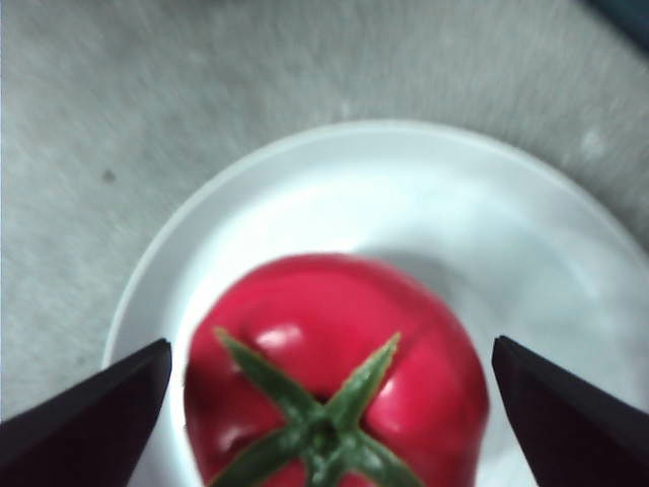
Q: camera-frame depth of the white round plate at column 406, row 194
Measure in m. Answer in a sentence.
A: From where the picture was taken, the white round plate at column 406, row 194 is about 0.163 metres away.
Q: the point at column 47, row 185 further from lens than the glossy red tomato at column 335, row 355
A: Yes.
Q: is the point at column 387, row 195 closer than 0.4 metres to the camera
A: Yes.
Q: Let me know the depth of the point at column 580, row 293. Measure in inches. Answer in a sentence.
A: From where the picture was taken, the point at column 580, row 293 is about 5.7 inches away.
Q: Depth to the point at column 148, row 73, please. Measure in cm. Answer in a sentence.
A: The point at column 148, row 73 sits 19.8 centimetres from the camera.
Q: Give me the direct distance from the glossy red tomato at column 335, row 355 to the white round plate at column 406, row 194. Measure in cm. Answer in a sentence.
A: A straight line from the glossy red tomato at column 335, row 355 to the white round plate at column 406, row 194 would be 8.0 centimetres long.
